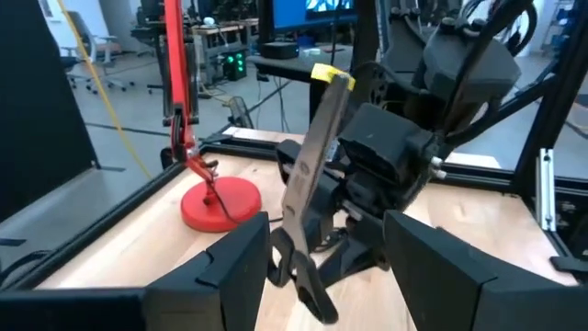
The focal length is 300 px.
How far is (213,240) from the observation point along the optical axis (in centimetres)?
48.2

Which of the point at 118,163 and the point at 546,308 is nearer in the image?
the point at 546,308

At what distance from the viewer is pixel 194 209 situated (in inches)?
20.20

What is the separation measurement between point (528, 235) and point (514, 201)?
0.347 feet

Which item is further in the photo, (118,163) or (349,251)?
(118,163)

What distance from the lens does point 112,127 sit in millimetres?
3353

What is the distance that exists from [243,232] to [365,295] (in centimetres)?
35.4

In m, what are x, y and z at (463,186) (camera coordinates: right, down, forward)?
(0.352, 0.037, 0.623)

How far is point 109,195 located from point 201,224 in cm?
204.8

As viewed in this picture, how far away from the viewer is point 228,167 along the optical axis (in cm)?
69.5

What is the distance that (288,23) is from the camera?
43.91 inches

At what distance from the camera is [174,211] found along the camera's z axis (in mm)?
550

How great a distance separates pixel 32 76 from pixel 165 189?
81.44 inches

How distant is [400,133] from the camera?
19.5cm

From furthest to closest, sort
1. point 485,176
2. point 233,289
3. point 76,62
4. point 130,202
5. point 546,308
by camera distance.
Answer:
point 76,62 → point 485,176 → point 130,202 → point 233,289 → point 546,308

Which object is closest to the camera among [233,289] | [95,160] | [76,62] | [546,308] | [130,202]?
[546,308]

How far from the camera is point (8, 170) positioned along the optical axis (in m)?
1.82

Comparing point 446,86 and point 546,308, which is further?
point 446,86

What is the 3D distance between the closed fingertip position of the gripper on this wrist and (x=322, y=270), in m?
0.13

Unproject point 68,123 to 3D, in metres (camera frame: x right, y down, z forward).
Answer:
(-1.720, -0.337, 2.222)

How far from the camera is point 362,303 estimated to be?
0.38 metres

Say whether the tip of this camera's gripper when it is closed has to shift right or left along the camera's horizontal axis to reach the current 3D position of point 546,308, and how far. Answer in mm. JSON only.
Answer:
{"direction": "right", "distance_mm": 27}

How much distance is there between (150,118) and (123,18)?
2955 mm

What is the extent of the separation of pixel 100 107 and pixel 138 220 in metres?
4.26

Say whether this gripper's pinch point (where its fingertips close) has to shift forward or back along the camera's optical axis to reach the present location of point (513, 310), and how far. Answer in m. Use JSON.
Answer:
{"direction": "back", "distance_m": 0.059}

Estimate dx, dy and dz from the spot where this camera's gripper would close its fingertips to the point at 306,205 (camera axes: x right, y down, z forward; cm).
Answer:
(-0.5, 0.0, 4.8)

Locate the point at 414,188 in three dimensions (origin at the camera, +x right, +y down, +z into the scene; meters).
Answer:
(0.088, 0.015, 0.221)
